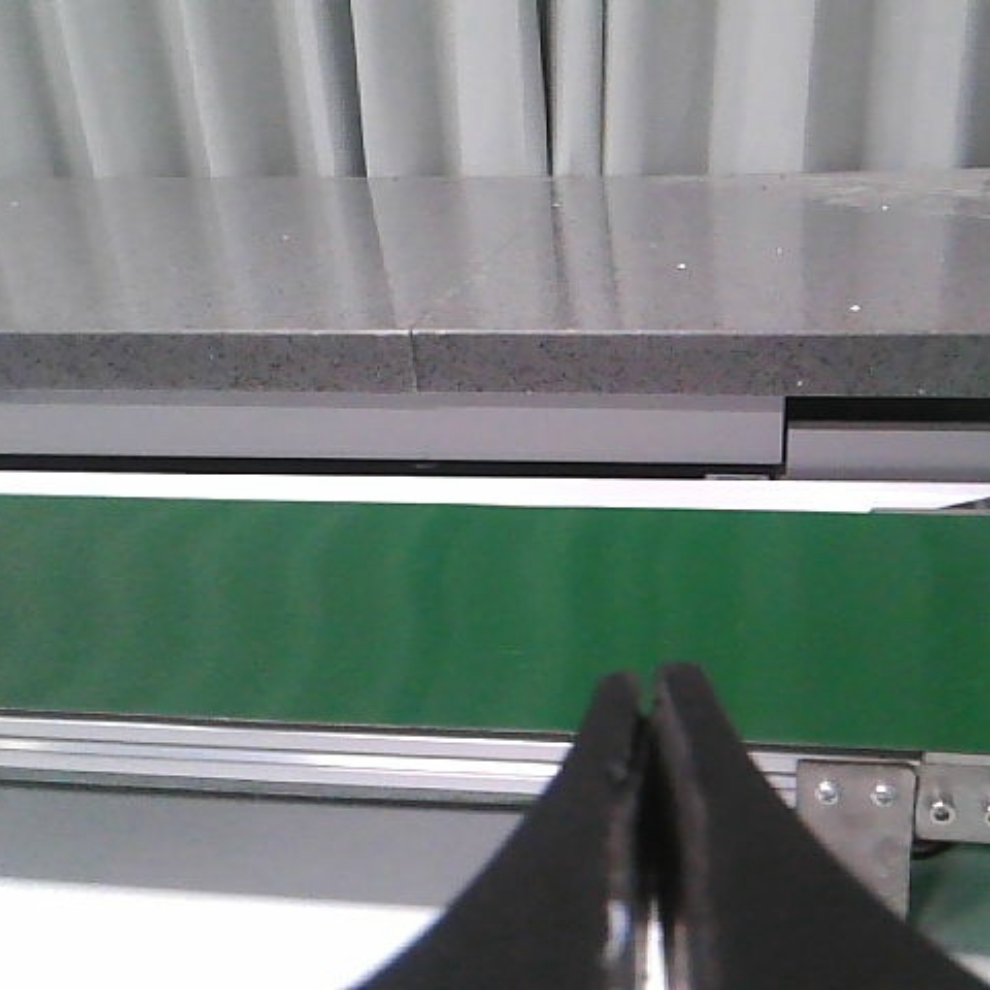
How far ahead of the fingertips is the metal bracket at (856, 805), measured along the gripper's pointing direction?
Estimated 14.6 cm.
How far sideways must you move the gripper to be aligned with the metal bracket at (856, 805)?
Close to 5.9 cm right.
